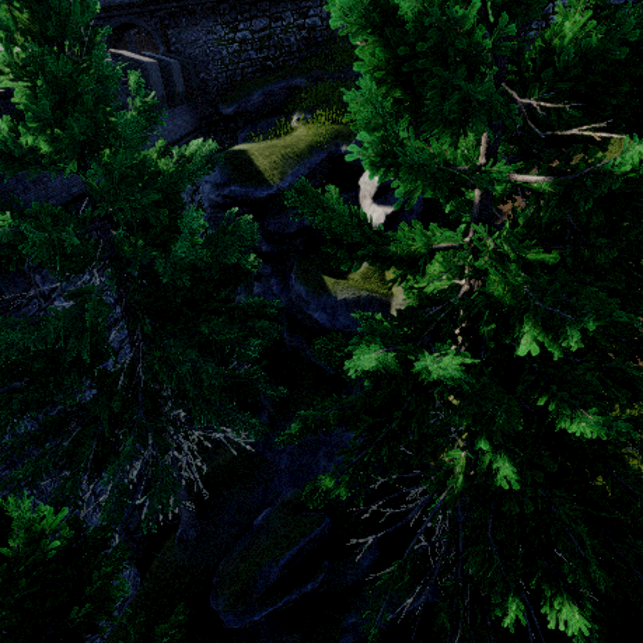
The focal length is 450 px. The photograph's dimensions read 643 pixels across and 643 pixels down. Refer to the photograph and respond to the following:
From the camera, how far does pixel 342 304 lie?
503 inches

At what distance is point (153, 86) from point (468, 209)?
14378mm

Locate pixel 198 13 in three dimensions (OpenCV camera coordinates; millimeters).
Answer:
(-6039, -15169, 20345)

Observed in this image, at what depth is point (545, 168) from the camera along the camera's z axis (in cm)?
414

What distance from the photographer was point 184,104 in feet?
66.9

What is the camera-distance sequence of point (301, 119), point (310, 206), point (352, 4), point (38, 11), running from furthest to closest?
point (301, 119), point (38, 11), point (310, 206), point (352, 4)

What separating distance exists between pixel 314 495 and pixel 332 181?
11977 mm

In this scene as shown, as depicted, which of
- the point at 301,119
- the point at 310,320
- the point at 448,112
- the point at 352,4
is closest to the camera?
the point at 352,4

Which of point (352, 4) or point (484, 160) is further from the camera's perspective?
point (484, 160)

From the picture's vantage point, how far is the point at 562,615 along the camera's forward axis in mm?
4091

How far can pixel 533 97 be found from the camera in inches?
160

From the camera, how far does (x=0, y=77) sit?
5.80 metres

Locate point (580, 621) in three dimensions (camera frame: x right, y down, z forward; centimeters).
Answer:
(210, 240, 402)

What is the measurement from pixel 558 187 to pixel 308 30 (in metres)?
21.8

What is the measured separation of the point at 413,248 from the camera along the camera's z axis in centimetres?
512

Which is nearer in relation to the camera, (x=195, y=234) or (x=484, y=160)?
(x=484, y=160)

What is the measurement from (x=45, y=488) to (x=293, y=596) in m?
5.82

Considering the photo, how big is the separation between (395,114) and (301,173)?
9.52m

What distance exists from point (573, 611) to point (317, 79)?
20050 mm

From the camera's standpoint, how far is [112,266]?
775 centimetres

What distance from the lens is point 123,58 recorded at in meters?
14.6

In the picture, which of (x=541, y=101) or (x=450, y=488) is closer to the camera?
(x=541, y=101)

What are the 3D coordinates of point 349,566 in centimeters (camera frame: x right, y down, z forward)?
(54, 484, 955)
